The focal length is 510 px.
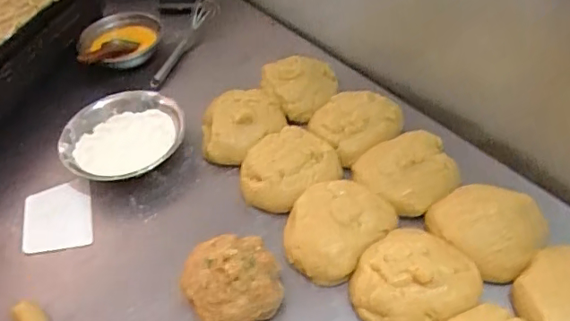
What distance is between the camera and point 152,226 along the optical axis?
0.738m

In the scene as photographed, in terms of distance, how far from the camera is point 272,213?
28.26 inches

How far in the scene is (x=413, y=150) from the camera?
724 millimetres

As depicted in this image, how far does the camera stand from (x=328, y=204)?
26.25 inches

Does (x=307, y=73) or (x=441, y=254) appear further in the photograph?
(x=307, y=73)

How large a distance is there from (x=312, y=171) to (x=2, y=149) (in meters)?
0.484

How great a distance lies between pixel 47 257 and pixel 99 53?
0.430 metres

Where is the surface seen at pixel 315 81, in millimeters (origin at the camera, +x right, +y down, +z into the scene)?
(51, -131, 838)

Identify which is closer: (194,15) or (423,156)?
(423,156)

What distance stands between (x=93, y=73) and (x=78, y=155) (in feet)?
0.654

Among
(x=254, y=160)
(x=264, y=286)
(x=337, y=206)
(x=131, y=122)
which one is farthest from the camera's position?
(x=131, y=122)

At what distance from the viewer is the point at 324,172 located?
0.722m

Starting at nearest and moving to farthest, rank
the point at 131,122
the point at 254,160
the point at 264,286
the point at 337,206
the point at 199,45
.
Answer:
the point at 264,286, the point at 337,206, the point at 254,160, the point at 131,122, the point at 199,45

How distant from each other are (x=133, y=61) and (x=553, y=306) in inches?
30.92

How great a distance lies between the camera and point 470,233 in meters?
0.628

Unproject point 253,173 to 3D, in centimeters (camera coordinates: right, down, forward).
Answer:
(-4.6, 1.9, 73.5)

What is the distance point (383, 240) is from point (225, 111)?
0.336 metres

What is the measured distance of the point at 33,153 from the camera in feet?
2.583

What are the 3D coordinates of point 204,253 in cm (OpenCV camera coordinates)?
(-9.7, 11.2, 61.3)

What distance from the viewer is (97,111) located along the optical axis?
0.825 m

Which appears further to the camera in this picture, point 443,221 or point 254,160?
point 254,160

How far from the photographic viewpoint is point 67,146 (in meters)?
0.780

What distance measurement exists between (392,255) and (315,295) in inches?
4.29
